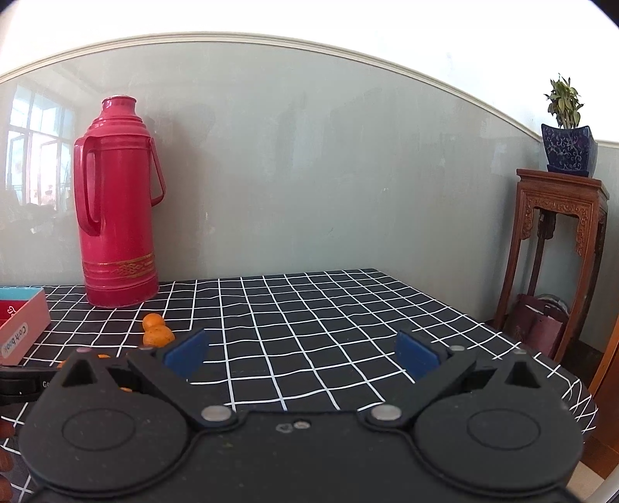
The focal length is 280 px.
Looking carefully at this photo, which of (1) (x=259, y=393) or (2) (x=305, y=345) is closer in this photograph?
(1) (x=259, y=393)

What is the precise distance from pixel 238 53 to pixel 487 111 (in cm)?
80.8

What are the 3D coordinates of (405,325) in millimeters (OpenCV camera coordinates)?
(151, 93, 398)

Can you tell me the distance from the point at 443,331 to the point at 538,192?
0.64 m

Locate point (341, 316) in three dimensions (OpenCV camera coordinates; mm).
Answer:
(58, 82, 431)

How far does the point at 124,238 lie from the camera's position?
1.296 ft

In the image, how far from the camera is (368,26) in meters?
0.56

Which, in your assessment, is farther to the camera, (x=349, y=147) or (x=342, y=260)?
(x=342, y=260)

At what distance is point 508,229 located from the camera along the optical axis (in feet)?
2.88

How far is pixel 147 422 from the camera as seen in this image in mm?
48

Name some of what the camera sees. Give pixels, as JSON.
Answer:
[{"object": "carved wooden stand", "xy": [586, 253]}, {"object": "potted plant", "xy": [566, 130]}]

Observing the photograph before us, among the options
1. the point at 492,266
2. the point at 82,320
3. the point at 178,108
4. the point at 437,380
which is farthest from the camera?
the point at 492,266

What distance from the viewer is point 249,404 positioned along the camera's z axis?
0.24 metres

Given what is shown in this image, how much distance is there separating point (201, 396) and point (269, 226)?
1.818ft

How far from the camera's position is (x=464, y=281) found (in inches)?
33.12

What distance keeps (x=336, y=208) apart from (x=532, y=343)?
2.400 feet

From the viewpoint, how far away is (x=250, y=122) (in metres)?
0.54

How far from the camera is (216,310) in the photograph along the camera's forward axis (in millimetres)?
431
